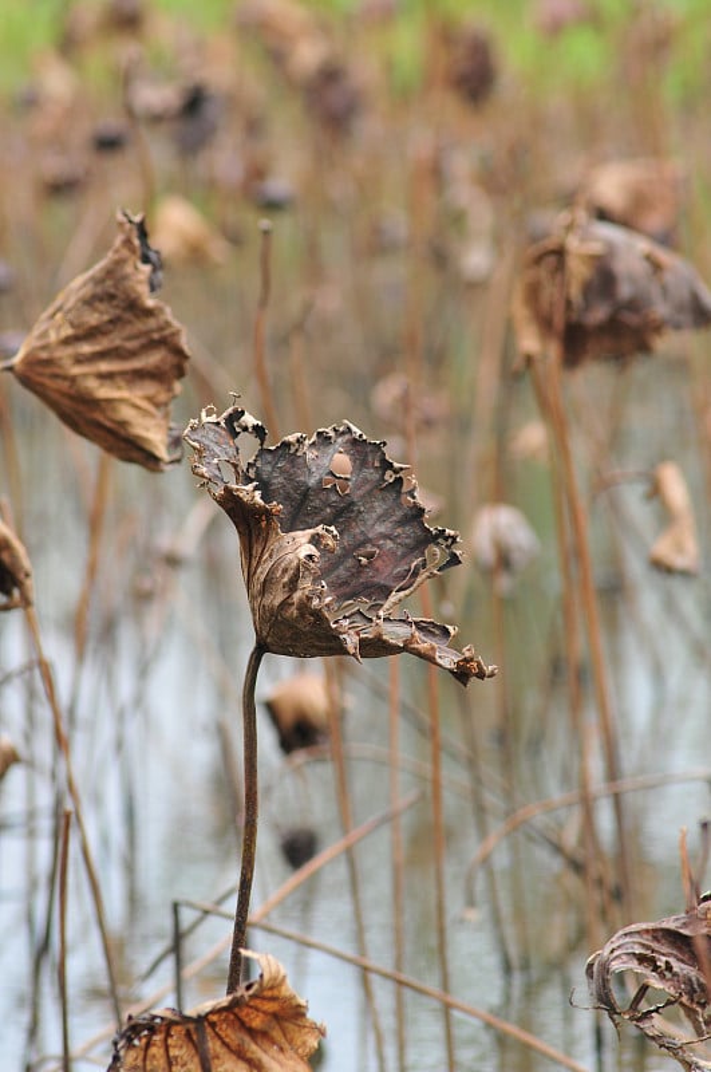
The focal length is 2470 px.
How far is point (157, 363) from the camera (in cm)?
198.0
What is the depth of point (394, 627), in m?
1.50
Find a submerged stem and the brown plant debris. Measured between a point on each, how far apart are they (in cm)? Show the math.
Submerged stem: pixel (247, 818), depth ≈ 152.2 cm
Brown plant debris: pixel (330, 543), depth ≈ 151.8 cm
Difference across the image ≈ 17.7 cm
Depth difference = 152.2 - 151.8 = 0.4 cm
Distance = sqrt(difference across the image^2 + depth difference^2) = sqrt(17.7^2 + 0.4^2) = 17.7 cm
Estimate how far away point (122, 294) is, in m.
1.97
